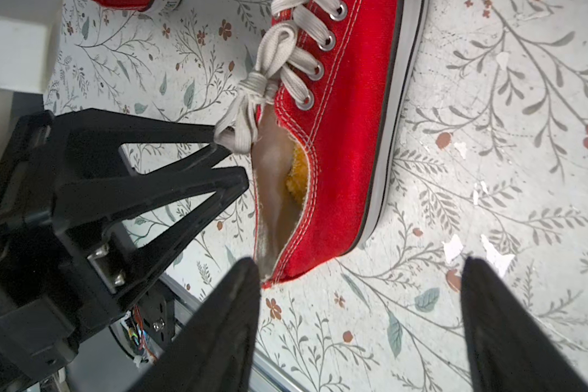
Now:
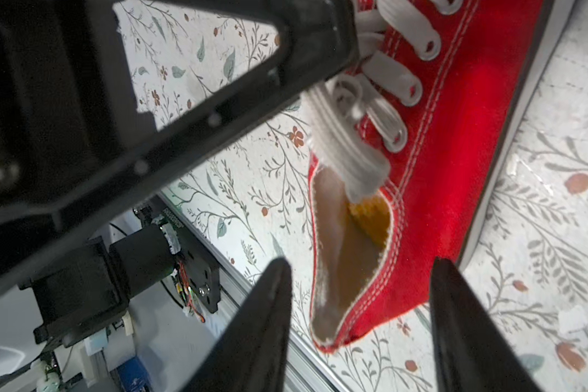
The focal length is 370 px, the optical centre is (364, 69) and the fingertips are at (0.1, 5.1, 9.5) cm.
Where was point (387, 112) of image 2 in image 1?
[297, 83]
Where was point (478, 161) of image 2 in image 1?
[370, 123]
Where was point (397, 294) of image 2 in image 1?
[320, 235]
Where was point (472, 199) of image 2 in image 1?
[370, 155]
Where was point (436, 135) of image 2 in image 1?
[337, 103]
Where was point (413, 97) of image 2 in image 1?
[317, 74]
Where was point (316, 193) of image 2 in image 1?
[257, 167]
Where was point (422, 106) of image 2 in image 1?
[324, 81]
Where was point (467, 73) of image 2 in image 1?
[355, 60]
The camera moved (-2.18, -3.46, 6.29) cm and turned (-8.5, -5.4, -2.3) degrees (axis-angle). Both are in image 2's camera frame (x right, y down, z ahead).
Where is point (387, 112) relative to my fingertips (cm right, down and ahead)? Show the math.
In image 1: (297, 83)
Lens distortion: small
With the camera's turn undone = (297, 83) rotated by (8.5, 5.4, 2.3) degrees = (333, 26)
Disparity in y = 26 − 112 = -86 px
Pixels from centre = 26 − 69 = -43 px
Depth = (focal length × move down − pixels from centre × move ahead) / disparity = (370 × (-3.46) − (-43) × 6.29) / (-86) = (-1280.2 − (-270.47)) / (-86) = -1009.73 / (-86) = 11.7 cm
Right of the camera = (x − centre x) × depth / focal length = (387 − 364) × 11.7 / 370 = 0.7 cm
Down from the camera = (y − centre y) × depth / focal length = (112 − 69) × 11.7 / 370 = 1.4 cm
Offset = (right, down, depth) − fingertips = (0.7, 1.4, 11.7) − (0.1, 5.1, 9.5) = (0.6, -3.7, 2.2) cm
Would the fingertips close on that exact spot? no
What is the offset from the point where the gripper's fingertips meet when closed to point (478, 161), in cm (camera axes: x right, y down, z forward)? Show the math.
In image 1: (370, 123)
Lens distortion: small
With the camera's turn undone = (370, 123) rotated by (8.5, 5.4, 2.3) degrees = (404, 69)
Disparity in y = 69 − 161 = -92 px
Pixels from centre = 69 − 69 = 0 px
Depth = (focal length × move down − pixels from centre × move ahead) / disparity = (370 × (-3.46) − 0 × 6.29) / (-92) = (-1280.2 − 0) / (-92) = -1280.2 / (-92) = 13.9 cm
Right of the camera ≈ 4.3 cm
Down from the camera ≈ 3.2 cm
Offset = (right, down, depth) − fingertips = (4.3, 3.2, 13.9) − (0.1, 5.1, 9.5) = (4.2, -1.9, 4.4) cm
Would the fingertips close on that exact spot? no
